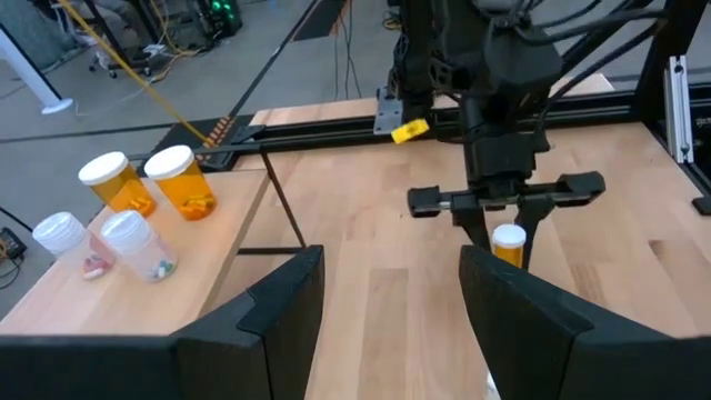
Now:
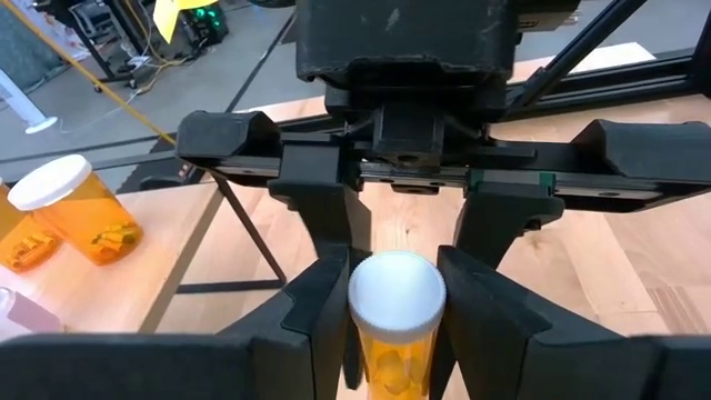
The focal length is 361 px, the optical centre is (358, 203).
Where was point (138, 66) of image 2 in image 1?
[153, 54]
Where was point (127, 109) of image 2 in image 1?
[141, 96]
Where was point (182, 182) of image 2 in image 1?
[221, 168]
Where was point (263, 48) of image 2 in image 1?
[276, 44]
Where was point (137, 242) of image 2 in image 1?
[213, 207]
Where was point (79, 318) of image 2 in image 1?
[182, 252]
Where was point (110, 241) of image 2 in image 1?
[198, 205]
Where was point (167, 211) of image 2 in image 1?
[231, 188]
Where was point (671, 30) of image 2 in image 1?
hidden
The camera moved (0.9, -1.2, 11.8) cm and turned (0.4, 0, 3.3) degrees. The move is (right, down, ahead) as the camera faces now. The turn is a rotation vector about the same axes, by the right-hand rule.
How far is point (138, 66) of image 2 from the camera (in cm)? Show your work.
Same point in image 1: (153, 54)
Lens distortion: small
Corrected for the turn = (153, 54) rotated by (-0.4, 0, -3.3) degrees = (145, 69)
Shift in x = 145 - 138 = 7 px, too small to triangulate
Estimated depth ≈ 379.6 cm
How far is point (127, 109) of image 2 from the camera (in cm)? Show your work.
Same point in image 1: (141, 96)
Lens distortion: small
Corrected for the turn = (141, 96) rotated by (-0.4, 0, -3.3) degrees = (136, 111)
Shift in x = 136 - 127 = 9 px, too small to triangulate
Estimated depth ≈ 326.2 cm
